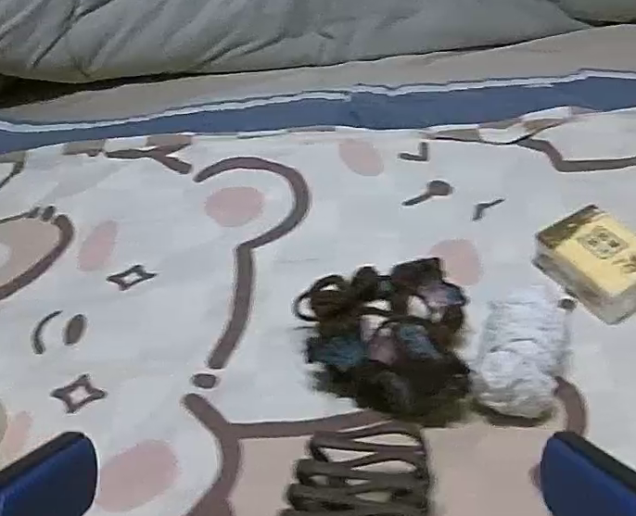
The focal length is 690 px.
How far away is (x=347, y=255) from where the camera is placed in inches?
17.57

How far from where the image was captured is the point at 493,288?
0.411m

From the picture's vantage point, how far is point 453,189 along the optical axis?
0.484 metres

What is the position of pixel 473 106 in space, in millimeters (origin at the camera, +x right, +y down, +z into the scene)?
(132, -130, 569)

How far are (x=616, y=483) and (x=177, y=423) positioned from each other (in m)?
0.294

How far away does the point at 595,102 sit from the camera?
54.8cm

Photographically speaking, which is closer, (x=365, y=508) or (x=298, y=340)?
(x=365, y=508)

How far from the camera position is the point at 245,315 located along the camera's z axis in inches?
16.43

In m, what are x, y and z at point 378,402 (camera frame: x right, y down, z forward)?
(0.032, 0.075, 0.355)

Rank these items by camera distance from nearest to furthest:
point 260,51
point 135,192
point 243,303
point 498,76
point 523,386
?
1. point 523,386
2. point 243,303
3. point 135,192
4. point 498,76
5. point 260,51

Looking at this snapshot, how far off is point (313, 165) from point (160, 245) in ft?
0.423

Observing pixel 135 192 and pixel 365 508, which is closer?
pixel 365 508

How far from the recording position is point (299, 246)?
0.457m

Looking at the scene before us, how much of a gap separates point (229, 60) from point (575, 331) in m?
0.474

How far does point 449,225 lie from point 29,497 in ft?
1.270

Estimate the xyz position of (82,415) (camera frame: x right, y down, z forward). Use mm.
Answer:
(-135, 90, 372)

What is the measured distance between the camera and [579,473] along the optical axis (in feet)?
0.360

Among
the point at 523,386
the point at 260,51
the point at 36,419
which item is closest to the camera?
the point at 523,386

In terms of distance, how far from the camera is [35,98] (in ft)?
2.486

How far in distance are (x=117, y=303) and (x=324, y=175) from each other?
17.7 centimetres

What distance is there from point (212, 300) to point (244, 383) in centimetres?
7.1

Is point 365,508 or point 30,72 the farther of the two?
point 30,72

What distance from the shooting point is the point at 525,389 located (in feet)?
1.058
